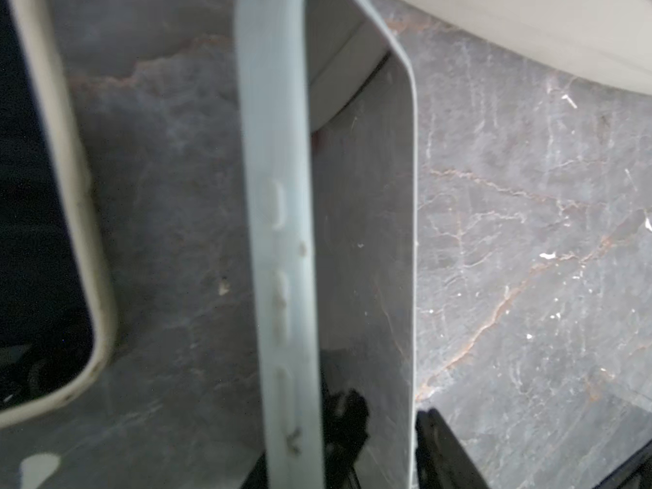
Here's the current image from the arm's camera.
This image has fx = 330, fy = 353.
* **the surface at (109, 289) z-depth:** 0.080 m
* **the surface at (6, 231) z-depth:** 0.067 m
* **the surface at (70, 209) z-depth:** 0.070 m
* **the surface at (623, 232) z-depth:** 0.192 m
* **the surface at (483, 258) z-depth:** 0.139 m
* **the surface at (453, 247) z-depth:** 0.130 m
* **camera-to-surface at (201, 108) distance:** 0.086 m
